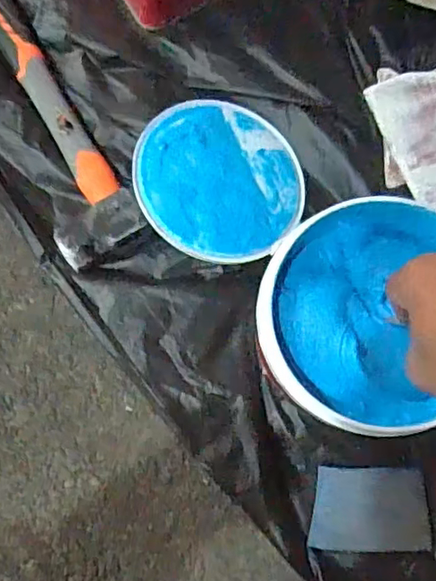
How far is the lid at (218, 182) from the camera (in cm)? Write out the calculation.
Edges: (131, 182), (304, 182)
Physical size ≈ 14.1 cm
Size in pixels = 304 − 131 = 173 px
Focal length ≈ 570 px
Distance from the camera = focal length × physical size / size in pixels = 570 × 14.1 / 173 = 46.5 cm
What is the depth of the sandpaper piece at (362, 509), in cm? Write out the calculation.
Edges: (312, 509), (428, 509)
Physical size ≈ 9.0 cm
Size in pixels = 428 − 312 = 116 px
Distance from the camera = focal length × physical size / size in pixels = 570 × 9.0 / 116 = 44.2 cm
